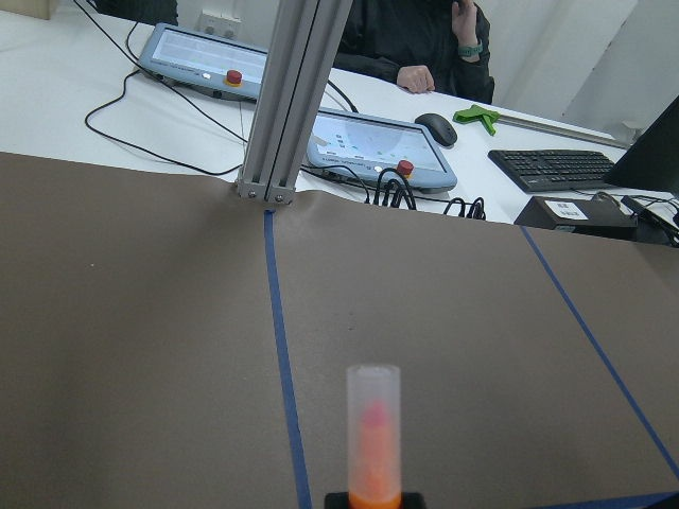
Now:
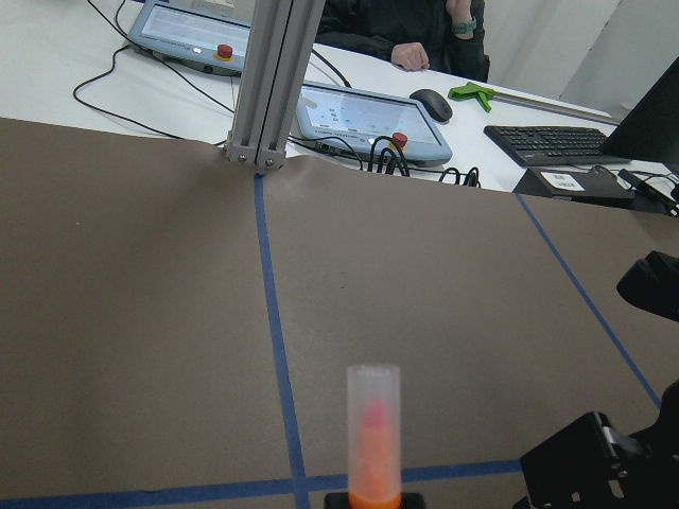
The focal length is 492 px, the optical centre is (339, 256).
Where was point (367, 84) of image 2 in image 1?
[374, 108]
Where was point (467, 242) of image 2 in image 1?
[472, 278]
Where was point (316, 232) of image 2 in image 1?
[325, 271]
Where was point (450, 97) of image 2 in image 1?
[455, 120]
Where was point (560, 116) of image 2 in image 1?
[564, 138]
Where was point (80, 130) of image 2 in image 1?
[93, 167]
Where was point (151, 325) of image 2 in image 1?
[163, 371]
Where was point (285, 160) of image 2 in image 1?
[295, 195]
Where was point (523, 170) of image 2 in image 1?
[527, 197]
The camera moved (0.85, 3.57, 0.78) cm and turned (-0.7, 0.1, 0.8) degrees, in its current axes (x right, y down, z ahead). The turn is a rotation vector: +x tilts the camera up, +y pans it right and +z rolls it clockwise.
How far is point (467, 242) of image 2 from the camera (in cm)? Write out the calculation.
Same point in image 1: (472, 278)
Lens distortion: small
Corrected for the turn = (472, 278) rotated by (0.7, -0.1, -0.8) degrees = (471, 270)
Parallax in y = 270 − 242 = 28 px
Pixels from centre = 270 − 256 = 14 px
Depth = (focal length × move down − pixels from centre × move ahead) ÷ parallax = (492 × 3.57 − 14 × 0.78) ÷ 28 = (1756.44 − 10.92) ÷ 28 = 1745.52 ÷ 28 = 62.3 cm
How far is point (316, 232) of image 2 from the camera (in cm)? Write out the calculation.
Same point in image 1: (325, 271)
Lens distortion: small
Corrected for the turn = (325, 271) rotated by (0.7, -0.1, -0.8) degrees = (324, 265)
Parallax in y = 265 − 232 = 33 px
Pixels from centre = 265 − 256 = 9 px
Depth = (focal length × move down − pixels from centre × move ahead) ÷ parallax = (492 × 3.57 − 9 × 0.78) ÷ 33 = (1756.44 − 7.02) ÷ 33 = 1749.42 ÷ 33 = 53.0 cm
